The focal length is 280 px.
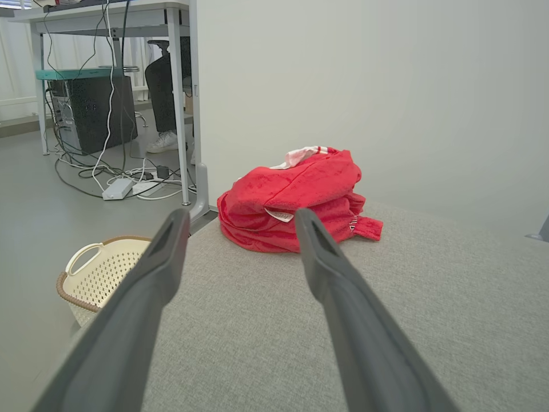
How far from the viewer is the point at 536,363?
228 millimetres

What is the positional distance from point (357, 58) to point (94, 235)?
106.7cm

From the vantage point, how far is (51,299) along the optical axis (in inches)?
29.19

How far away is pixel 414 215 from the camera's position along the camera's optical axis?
0.466m

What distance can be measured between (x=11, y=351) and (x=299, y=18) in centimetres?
111.8

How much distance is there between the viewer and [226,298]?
0.281 metres

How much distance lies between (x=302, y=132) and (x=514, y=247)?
1.924ft

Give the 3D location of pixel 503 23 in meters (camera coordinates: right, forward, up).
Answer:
(0.473, 0.597, 0.379)

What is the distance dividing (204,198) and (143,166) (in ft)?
2.271

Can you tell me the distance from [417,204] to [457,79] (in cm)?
31.2

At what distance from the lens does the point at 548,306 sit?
28.7 cm

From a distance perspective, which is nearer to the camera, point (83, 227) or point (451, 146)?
point (451, 146)

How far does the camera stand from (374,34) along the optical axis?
69.4cm

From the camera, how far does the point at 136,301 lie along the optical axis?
0.216 feet

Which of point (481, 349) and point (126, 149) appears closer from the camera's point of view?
point (481, 349)

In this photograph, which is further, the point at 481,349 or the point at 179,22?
the point at 179,22

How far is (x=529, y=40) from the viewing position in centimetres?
59.0

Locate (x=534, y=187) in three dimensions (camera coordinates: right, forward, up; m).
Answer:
(0.608, 0.675, 0.042)

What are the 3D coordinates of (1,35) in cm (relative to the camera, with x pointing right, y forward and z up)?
(-210.9, 194.1, 133.2)

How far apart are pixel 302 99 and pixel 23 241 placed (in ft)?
3.707

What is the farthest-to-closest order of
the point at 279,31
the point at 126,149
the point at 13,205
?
the point at 126,149 > the point at 13,205 > the point at 279,31

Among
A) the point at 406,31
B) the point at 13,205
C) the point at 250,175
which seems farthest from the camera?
the point at 13,205

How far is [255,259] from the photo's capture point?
0.339 m
